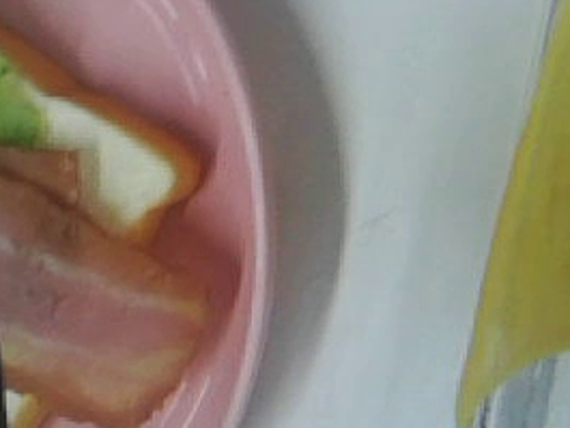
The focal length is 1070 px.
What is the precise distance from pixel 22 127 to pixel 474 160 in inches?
4.27

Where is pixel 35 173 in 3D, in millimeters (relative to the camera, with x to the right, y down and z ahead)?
(-57, -10, 249)

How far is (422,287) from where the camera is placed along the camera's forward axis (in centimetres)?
26.8

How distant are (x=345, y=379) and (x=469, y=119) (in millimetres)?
73

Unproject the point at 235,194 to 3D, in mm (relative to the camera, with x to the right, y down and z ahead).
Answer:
(-12, -5, 262)

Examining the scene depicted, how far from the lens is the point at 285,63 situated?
0.269 m

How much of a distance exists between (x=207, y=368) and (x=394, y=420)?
49mm

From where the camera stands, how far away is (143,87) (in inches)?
10.62

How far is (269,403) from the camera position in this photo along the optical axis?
281 millimetres

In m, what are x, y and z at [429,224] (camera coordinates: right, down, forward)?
(0.036, 0.003, 0.266)

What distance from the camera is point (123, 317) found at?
0.827ft

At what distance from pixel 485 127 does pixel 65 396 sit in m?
0.118

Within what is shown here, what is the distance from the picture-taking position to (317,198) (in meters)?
0.272

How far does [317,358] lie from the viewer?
10.91 inches

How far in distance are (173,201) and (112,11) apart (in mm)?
53

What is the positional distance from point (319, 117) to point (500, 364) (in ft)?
0.292

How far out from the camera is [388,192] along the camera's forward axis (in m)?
0.267

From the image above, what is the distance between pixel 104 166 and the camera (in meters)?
0.253
